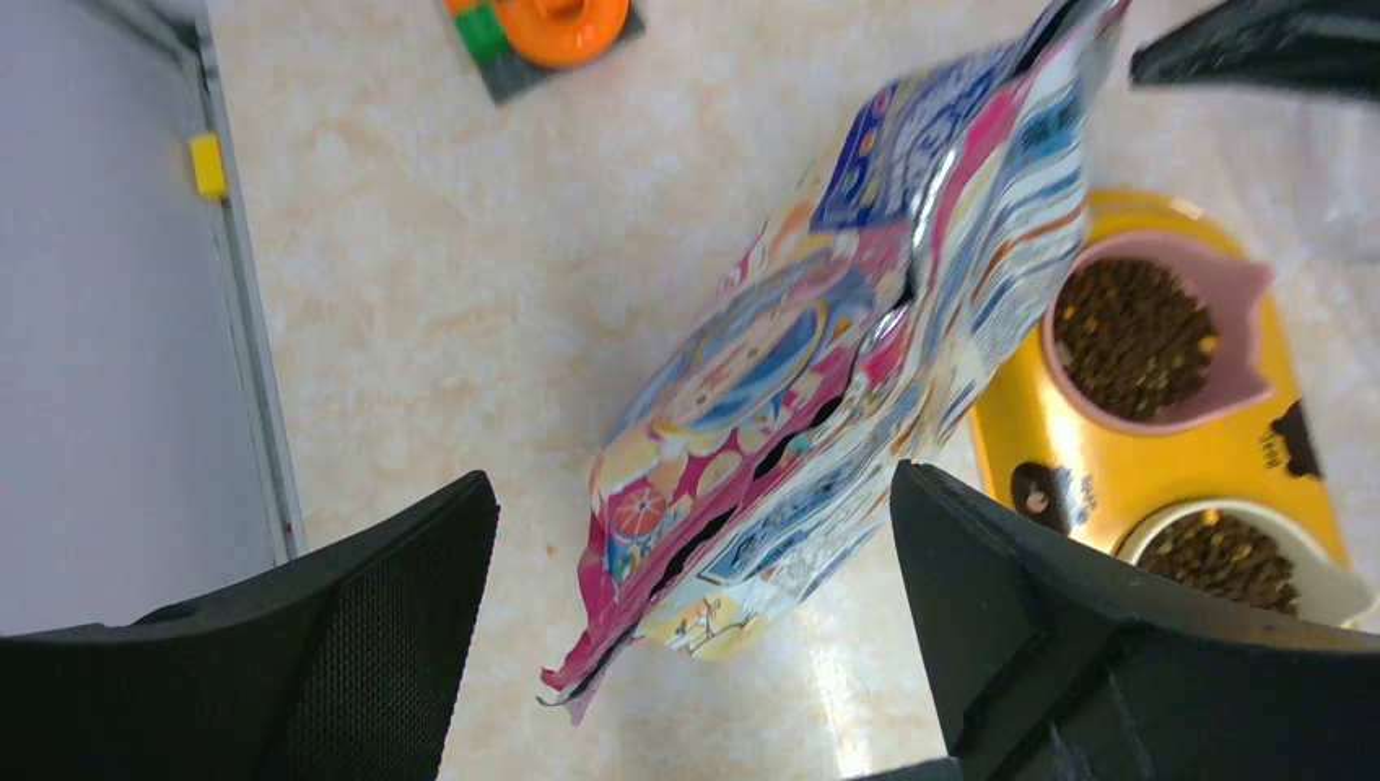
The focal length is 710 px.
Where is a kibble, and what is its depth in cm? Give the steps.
Location: (1133, 326)
Opposite edges: (1093, 261), (1169, 403)
Span in the image = √((1169 − 1093)² + (403 − 261)²) = 161 px
True span ≈ 10.4 cm
Depth = focal length × true span / span in the image = 710 × 10.4 / 161 = 45.9 cm
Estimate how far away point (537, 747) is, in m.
0.485
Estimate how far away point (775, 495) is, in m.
0.202
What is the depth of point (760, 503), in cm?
19.6
